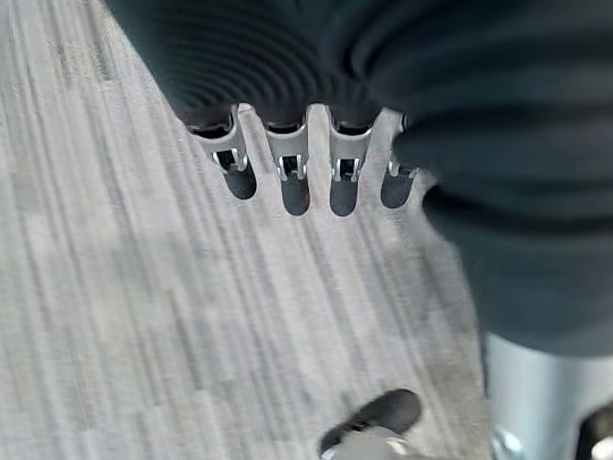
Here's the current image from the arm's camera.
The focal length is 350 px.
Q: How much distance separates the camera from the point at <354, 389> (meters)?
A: About 0.574 m.
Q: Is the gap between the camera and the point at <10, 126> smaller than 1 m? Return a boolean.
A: True
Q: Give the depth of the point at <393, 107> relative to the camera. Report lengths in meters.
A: About 0.077 m.
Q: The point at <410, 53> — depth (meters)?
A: About 0.063 m.
